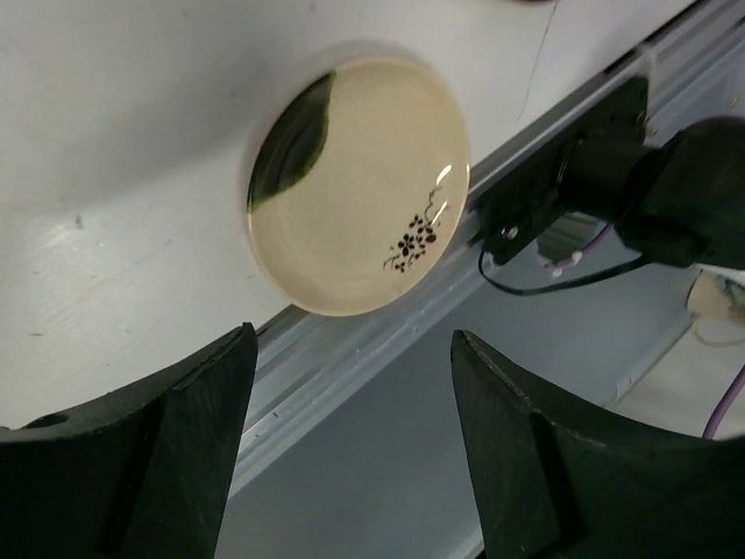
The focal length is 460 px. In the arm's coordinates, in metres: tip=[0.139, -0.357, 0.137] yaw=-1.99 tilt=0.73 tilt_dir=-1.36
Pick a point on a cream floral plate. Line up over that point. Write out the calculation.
Cream floral plate: at (357, 186)
Spot straight below the gripper: (223, 226)
Error right in the image ≈ 0.084 m
Error up in the image ≈ 0.008 m
Image right, in the arm's axes = (cos(yaw), sin(yaw)) = (cos(-1.99), sin(-1.99)) = (-0.407, -0.913)
Image up, in the arm's axes = (-sin(yaw), cos(yaw)) = (0.913, -0.407)
Move = error right × image right + error up × image up = 0.084 × (-0.407, -0.913) + 0.008 × (0.913, -0.407) = (-0.027, -0.080) m
Goal = tip + move = (0.139, -0.357) + (-0.027, -0.080) = (0.112, -0.437) m
Distance to move = √((-0.027)² + (-0.080)²) = 0.084 m
Already lined up (within 0.02 m)? 0.084 ≥ 0.02, so no
